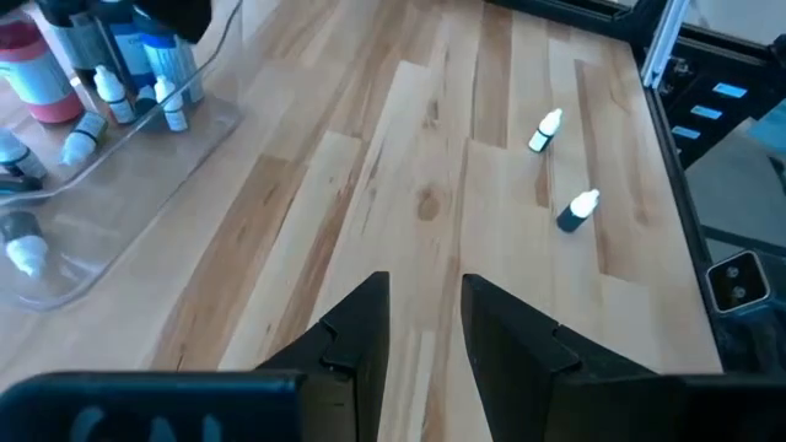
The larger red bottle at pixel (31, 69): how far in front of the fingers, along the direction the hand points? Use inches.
8.3 in

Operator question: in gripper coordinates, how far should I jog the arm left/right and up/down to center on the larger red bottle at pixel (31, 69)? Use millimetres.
275 mm left, 64 mm up

